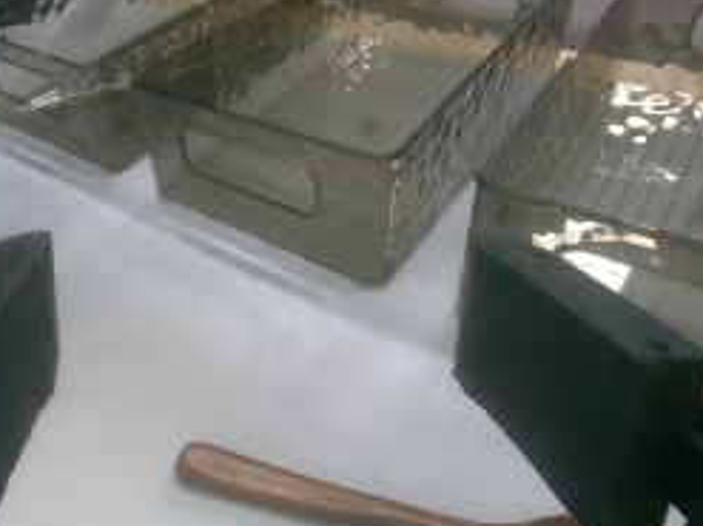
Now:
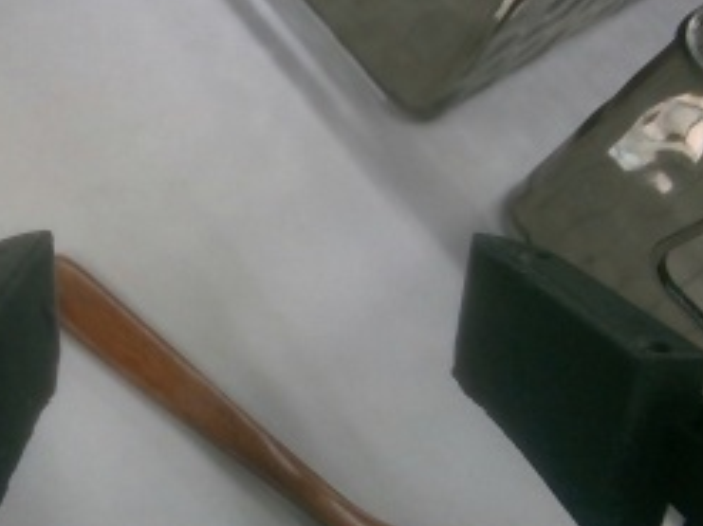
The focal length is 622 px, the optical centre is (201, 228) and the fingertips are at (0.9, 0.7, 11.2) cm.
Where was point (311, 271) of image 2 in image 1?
[357, 395]
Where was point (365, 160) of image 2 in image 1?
[358, 320]
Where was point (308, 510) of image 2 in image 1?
out of view
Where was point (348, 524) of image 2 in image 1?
out of view
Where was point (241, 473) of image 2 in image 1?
out of view
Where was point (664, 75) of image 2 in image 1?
[485, 200]
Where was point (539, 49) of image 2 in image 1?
[428, 221]
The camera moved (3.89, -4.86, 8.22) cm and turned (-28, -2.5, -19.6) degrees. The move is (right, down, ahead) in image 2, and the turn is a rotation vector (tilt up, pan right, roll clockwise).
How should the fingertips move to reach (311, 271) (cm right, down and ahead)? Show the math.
Same point in image 1: (357, 395)
Lens distortion: small
With the camera's turn undone = (357, 395) rotated by (28, 2.5, 19.6) degrees = (369, 138)
Disparity in y = 138 - 271 = -133 px
Pixels from centre = 138 - 228 = -90 px
Depth = (focal length * move down - pixels from centre * move ahead) / disparity = (622 * (-4.86) - (-90) * 8.22) / (-133) = (-3022.92 - (-739.8)) / (-133) = -2283.12 / (-133) = 17.2 cm
Right of the camera = (x - centre x) * depth / focal length = (311 - 201) * 17.2 / 622 = 3.0 cm
Down from the camera = (y - centre y) * depth / focal length = (271 - 228) * 17.2 / 622 = 1.2 cm
Offset = (right, down, depth) - fingertips = (3.0, 1.2, 17.2) - (0.9, 0.7, 11.2) = (2.1, 0.5, 6.0) cm
Would the fingertips close on that exact spot? no
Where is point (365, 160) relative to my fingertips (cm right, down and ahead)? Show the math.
Same point in image 1: (358, 320)
Lens distortion: small
With the camera's turn undone = (358, 320) rotated by (28, 2.5, 19.6) degrees = (404, 69)
Disparity in y = 69 - 160 = -91 px
Pixels from centre = 69 - 228 = -159 px
Depth = (focal length * move down - pixels from centre * move ahead) / disparity = (622 * (-4.86) - (-159) * 8.22) / (-91) = (-3022.92 - (-1306.98)) / (-91) = -1715.94 / (-91) = 18.9 cm
Right of the camera = (x - centre x) * depth / focal length = (365 - 201) * 18.9 / 622 = 5.0 cm
Down from the camera = (y - centre y) * depth / focal length = (160 - 228) * 18.9 / 622 = -2.1 cm
Offset = (right, down, depth) - fingertips = (5.0, -2.1, 18.9) - (0.9, 0.7, 11.2) = (4.1, -2.8, 7.7) cm
Would the fingertips close on that exact spot? no
